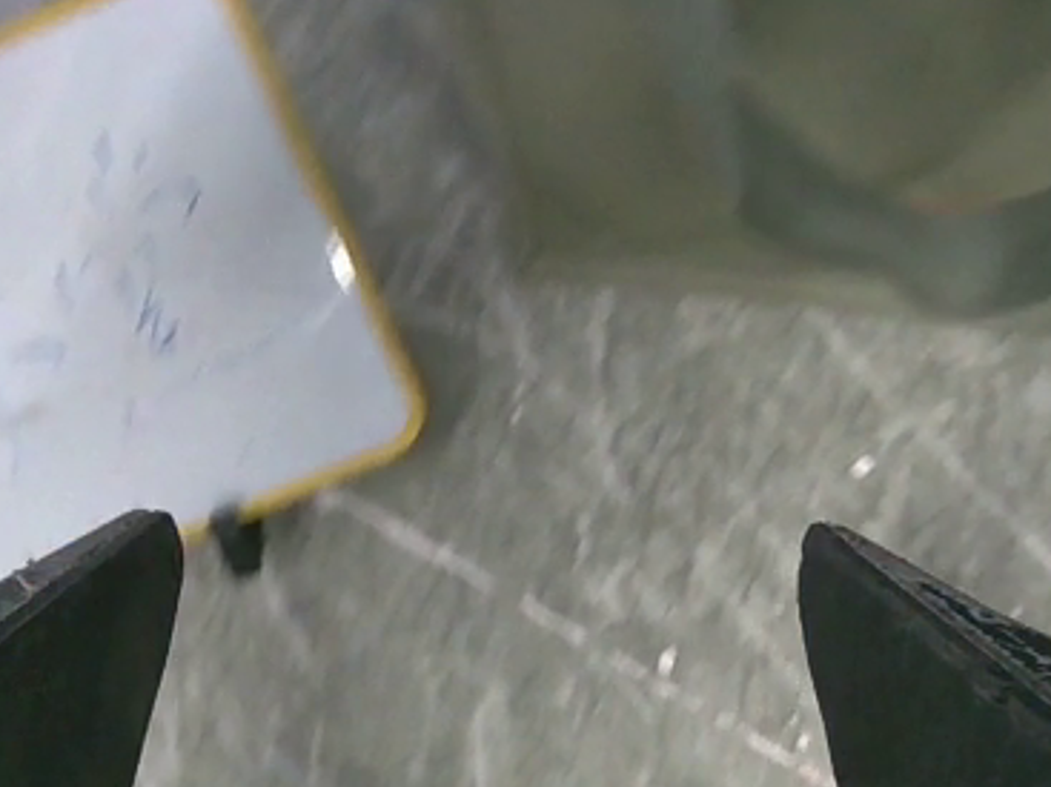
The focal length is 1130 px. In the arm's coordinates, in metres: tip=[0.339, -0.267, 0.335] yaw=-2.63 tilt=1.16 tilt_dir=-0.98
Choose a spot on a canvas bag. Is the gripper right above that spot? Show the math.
Canvas bag: at (820, 24)
Spot straight below the gripper: (658, 670)
Error right in the image: about 0.058 m
Error up in the image: about 0.135 m
Image right, in the arm's axes = (cos(yaw), sin(yaw)) = (cos(-2.63), sin(-2.63)) = (-0.872, -0.490)
Image up, in the arm's axes = (-sin(yaw), cos(yaw)) = (0.490, -0.872)
Move = error right * image right + error up * image up = 0.058 * (-0.872, -0.490) + 0.135 * (0.490, -0.872) = (0.016, -0.146) m
Goal = tip + move = (0.339, -0.267) + (0.016, -0.146) = (0.355, -0.413) m
Length of the move = sqrt(0.016^2 + (-0.146)^2) = 0.147 m
Lined up (within 0.02 m)? 0.147 >= 0.02, so no
